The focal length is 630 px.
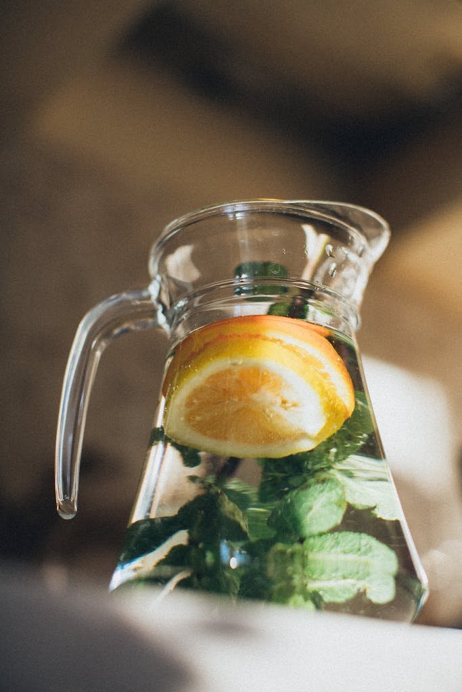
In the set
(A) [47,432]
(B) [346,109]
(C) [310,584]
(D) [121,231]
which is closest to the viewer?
(C) [310,584]

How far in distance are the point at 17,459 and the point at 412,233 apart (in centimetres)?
60

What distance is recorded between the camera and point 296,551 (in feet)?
0.78

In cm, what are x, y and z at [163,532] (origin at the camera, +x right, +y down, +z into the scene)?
(-3, 8, 26)

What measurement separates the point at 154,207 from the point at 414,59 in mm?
322

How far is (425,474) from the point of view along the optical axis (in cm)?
77

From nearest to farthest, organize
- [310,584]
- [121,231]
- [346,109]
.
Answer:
[310,584]
[121,231]
[346,109]

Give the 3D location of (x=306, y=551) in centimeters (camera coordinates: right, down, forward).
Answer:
(3, 8, 24)

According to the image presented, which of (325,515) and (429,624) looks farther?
(429,624)

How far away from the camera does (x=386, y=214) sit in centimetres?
84

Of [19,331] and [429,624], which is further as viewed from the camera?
[429,624]

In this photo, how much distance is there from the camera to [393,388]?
78 centimetres

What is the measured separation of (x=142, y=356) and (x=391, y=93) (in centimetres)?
42

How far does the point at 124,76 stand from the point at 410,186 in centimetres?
41

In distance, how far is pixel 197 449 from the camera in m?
0.27

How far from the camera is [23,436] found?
0.50 metres

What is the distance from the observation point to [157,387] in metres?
0.59

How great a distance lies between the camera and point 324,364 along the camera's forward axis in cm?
28

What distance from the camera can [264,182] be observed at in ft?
2.43

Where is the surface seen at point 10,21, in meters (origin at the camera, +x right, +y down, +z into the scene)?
(-0.18, -0.27, 0.53)

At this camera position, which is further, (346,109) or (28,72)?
(346,109)

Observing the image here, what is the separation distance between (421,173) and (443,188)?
0.04 metres

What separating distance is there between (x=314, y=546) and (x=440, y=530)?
0.57m
